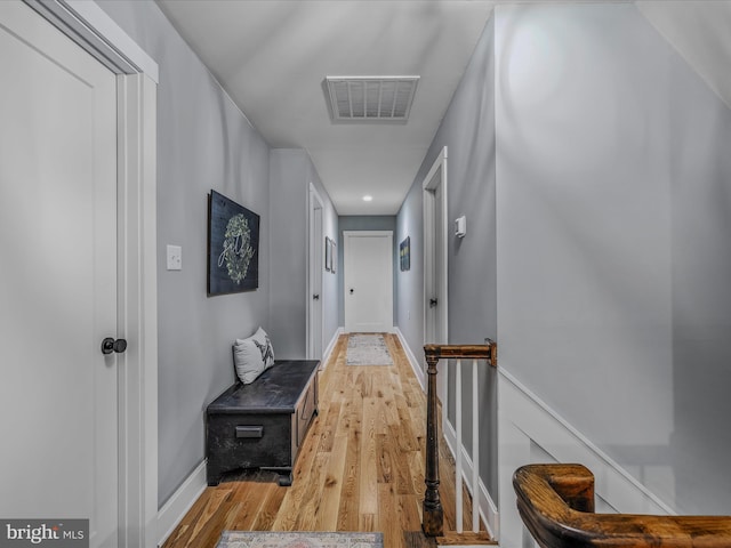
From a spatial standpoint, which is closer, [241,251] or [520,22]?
[520,22]

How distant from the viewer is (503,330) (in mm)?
1613

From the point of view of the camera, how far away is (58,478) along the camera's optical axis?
1.19 metres

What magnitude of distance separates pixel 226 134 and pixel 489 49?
165 cm

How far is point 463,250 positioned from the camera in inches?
84.3

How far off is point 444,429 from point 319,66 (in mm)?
2551

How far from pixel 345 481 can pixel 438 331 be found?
5.26 ft

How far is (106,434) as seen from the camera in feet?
4.58

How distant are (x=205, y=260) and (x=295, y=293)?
1.33 meters

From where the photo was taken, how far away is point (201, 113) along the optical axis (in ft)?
6.65

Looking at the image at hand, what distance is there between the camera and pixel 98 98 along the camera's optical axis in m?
1.36

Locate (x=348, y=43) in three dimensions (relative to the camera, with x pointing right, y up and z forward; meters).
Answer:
(-0.09, 1.21, 1.89)

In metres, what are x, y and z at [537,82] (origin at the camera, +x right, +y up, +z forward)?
(0.78, 0.87, 1.62)

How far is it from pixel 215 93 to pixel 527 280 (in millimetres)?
2090

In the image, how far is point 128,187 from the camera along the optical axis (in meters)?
1.46

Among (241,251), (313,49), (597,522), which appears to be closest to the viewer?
(597,522)

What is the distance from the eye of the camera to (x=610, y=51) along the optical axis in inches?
62.9

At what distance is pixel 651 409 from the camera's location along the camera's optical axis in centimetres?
156

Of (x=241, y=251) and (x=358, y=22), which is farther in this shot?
(x=241, y=251)

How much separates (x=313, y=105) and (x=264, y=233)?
120 centimetres

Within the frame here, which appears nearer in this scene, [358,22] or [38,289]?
[38,289]

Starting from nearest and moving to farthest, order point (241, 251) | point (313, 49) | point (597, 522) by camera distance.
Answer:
point (597, 522) → point (313, 49) → point (241, 251)

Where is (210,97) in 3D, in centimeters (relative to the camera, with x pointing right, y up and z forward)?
(-92, 105, 214)
